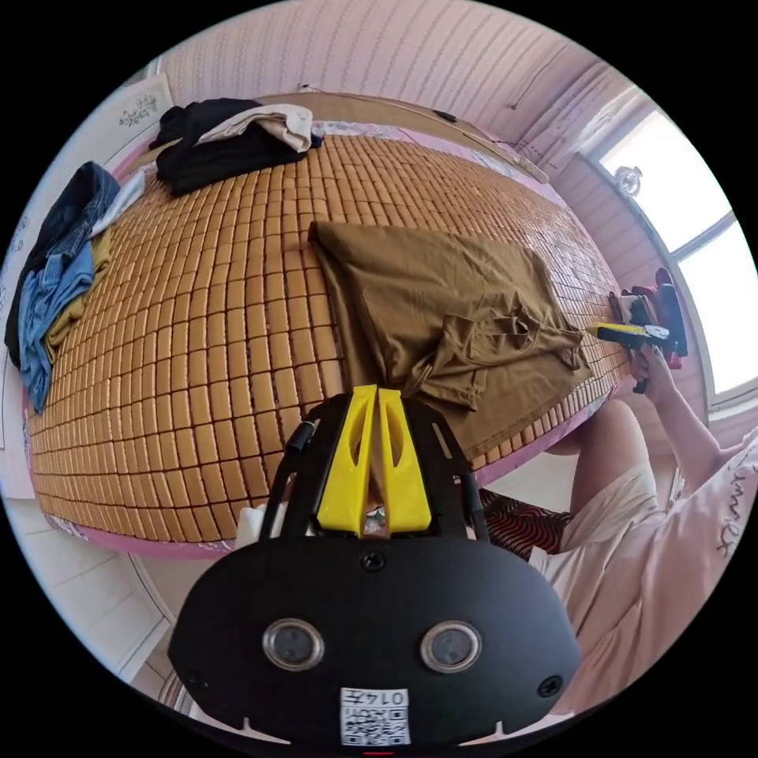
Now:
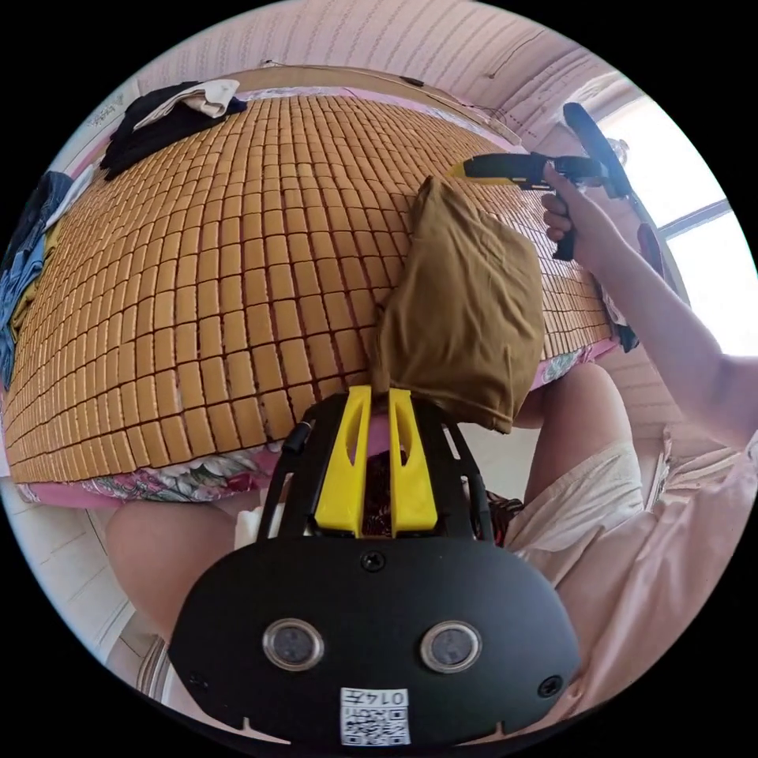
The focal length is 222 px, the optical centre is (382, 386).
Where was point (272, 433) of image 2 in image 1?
hidden
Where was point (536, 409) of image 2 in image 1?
[574, 439]
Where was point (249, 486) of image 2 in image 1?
hidden
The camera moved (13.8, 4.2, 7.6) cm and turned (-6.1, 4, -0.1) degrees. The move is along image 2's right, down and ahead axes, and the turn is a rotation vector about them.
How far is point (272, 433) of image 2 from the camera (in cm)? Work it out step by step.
In image 1: hidden, so can't triangulate
Estimated depth ≈ 16.6 cm
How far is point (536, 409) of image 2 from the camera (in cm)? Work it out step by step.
In image 1: (574, 439)
Lens distortion: too large to triangulate
Estimated depth ≈ 43.0 cm
